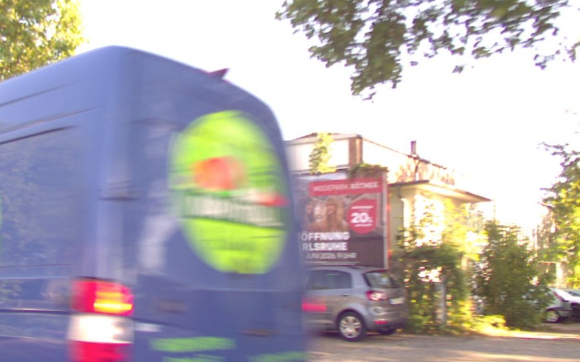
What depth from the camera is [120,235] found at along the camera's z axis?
8.88 feet

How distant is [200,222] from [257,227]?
0.22 metres

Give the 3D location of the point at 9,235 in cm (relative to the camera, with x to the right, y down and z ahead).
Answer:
(-146, 26, 316)

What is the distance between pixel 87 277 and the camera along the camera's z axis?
276 cm

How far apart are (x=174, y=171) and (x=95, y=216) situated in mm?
485

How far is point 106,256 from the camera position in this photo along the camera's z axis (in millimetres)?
2703

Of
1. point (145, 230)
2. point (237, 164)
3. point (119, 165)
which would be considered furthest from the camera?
point (119, 165)

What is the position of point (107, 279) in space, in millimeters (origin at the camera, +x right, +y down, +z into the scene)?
(-793, 410, 2699)

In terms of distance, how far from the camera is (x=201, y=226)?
2.43m

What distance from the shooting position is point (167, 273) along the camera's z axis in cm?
253

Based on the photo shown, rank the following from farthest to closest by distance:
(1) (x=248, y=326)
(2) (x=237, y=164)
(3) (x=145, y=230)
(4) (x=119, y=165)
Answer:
(4) (x=119, y=165) → (3) (x=145, y=230) → (2) (x=237, y=164) → (1) (x=248, y=326)

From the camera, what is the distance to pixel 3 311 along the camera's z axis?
3020 mm

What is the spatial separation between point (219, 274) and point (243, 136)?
20.9 inches

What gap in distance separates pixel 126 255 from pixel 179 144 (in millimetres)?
515

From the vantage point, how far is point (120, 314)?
2532 millimetres

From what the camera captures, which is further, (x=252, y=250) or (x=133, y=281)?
(x=133, y=281)

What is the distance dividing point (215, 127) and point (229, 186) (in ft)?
0.89

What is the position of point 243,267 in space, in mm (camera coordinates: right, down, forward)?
(-167, 303, 2305)

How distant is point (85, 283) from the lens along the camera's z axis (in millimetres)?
2762

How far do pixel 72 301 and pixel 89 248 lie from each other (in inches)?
9.9

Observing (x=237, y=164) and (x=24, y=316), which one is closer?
(x=237, y=164)

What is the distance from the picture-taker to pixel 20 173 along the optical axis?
327 cm

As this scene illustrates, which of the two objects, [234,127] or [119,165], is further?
[119,165]
